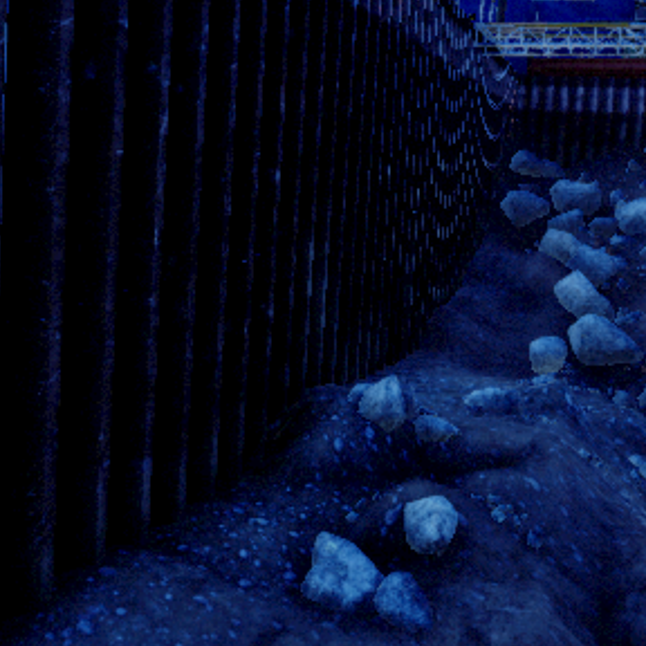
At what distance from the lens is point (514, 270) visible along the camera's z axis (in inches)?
742

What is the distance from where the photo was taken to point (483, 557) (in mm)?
6082

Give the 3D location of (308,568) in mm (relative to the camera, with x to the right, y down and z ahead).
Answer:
(-120, 1728, 5730)

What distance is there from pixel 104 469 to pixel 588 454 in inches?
222

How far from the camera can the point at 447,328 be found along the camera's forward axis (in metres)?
14.4

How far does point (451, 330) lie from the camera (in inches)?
564

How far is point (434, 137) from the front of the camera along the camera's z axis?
42.1ft

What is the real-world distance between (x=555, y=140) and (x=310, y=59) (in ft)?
68.7

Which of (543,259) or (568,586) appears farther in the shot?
(543,259)

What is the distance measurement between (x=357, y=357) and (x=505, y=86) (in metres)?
15.3

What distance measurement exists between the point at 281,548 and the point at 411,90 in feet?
24.7

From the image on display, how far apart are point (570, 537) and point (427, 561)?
68.4 inches

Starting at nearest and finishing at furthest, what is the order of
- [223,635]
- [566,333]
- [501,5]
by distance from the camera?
[223,635] → [566,333] → [501,5]

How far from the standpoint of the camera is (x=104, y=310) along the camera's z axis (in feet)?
14.7

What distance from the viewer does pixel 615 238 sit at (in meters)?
20.7

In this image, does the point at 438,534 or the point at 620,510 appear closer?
the point at 438,534

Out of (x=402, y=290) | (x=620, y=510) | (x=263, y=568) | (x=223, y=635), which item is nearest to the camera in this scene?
(x=223, y=635)

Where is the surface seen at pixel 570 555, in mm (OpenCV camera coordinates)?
(2127, 1905, 6795)

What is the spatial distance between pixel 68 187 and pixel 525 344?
12.7m

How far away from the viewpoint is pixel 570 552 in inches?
268

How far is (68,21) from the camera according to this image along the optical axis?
3.66m

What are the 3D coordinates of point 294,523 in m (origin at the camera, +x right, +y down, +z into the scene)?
(-0.24, 1.54, 6.20)

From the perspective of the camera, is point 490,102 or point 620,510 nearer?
point 620,510
